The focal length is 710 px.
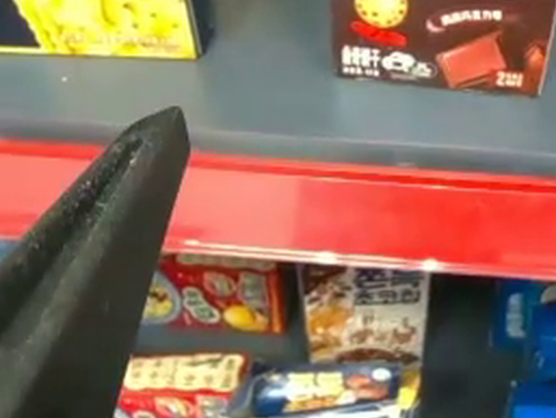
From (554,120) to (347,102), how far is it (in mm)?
86

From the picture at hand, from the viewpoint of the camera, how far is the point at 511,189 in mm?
266

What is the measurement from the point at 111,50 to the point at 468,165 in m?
0.165

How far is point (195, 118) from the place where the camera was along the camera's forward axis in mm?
292

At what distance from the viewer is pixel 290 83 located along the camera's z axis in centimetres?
30.7

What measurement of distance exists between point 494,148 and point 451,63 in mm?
42

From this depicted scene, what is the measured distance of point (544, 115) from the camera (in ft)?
0.923

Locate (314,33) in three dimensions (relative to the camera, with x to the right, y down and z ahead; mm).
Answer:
(18, -82, 333)

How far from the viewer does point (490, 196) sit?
0.882 ft

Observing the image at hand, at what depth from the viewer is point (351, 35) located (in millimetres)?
290

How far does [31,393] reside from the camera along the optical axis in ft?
0.264

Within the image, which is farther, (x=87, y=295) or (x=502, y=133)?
(x=502, y=133)

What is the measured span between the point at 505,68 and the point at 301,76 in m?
0.087

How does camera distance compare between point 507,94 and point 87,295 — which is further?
point 507,94

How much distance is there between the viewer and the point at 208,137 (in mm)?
289

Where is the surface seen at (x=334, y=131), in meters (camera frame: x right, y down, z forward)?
(0.023, -0.031, 0.283)

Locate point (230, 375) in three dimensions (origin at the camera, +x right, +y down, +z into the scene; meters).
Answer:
(-0.031, 0.120, 0.539)

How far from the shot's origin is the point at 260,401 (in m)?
0.441

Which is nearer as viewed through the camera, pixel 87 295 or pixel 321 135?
pixel 87 295

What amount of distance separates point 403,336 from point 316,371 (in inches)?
4.45

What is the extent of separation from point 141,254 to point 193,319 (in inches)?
19.16
